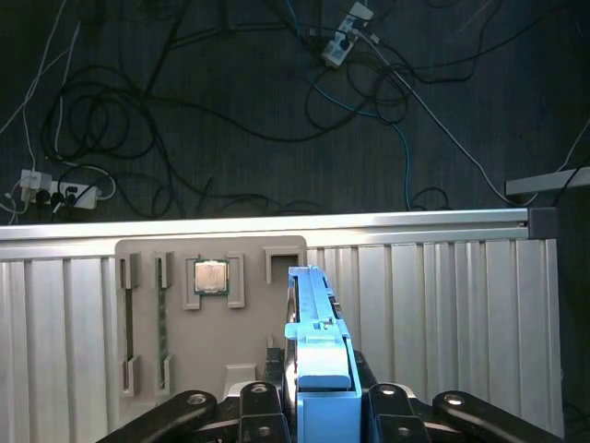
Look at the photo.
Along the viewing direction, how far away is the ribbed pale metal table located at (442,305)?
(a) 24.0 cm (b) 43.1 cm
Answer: b
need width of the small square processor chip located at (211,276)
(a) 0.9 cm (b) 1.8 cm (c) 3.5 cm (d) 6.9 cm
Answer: c
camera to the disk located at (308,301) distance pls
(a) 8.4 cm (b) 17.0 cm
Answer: b
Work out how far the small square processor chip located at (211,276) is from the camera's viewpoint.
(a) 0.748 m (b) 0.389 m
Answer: b
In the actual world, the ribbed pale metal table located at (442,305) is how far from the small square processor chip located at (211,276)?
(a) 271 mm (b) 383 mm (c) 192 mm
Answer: a
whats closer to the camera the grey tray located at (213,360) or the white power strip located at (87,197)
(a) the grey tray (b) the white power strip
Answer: a
